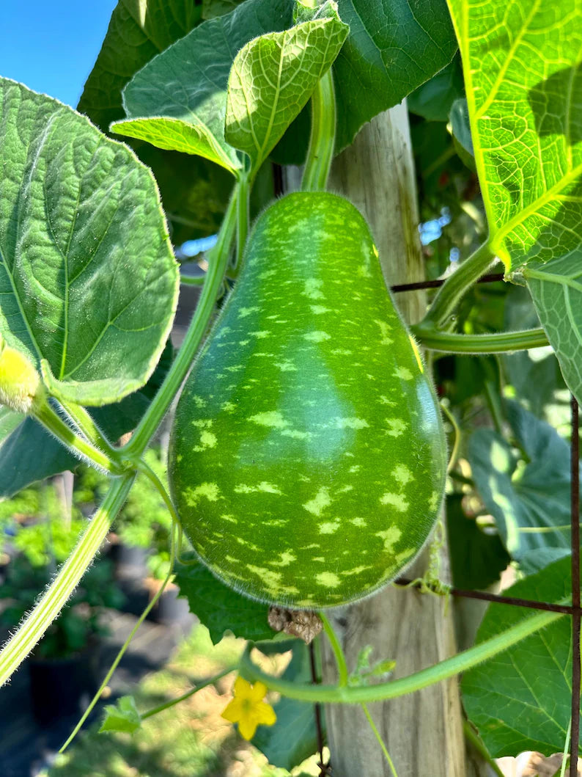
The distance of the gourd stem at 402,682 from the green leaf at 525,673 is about 8.7 cm.
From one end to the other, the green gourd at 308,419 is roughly 18.6 cm.
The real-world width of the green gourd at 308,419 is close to 11.9 cm.
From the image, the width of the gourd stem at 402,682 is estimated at 0.9 cm.
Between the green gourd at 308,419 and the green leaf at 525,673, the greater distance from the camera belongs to the green leaf.
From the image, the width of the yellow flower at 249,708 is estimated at 4.0 cm.
